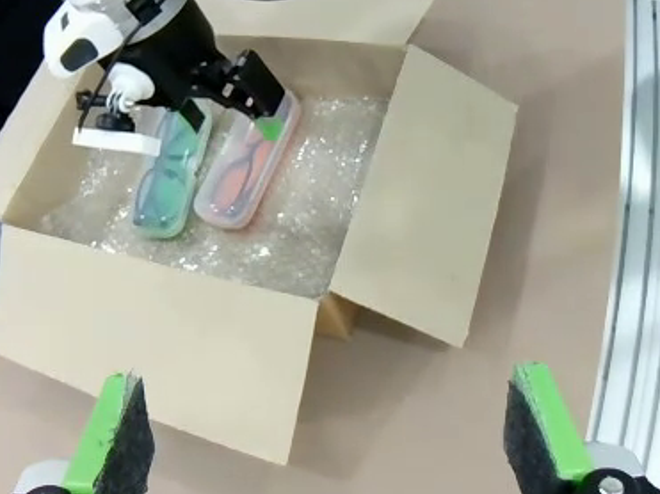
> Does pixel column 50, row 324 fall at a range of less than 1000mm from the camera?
yes
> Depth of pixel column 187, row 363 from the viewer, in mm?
506mm
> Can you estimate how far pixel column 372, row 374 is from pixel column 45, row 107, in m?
0.461m
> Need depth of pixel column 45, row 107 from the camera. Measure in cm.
66.8cm
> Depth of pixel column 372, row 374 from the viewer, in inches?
21.4in
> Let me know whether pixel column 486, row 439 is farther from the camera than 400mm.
yes
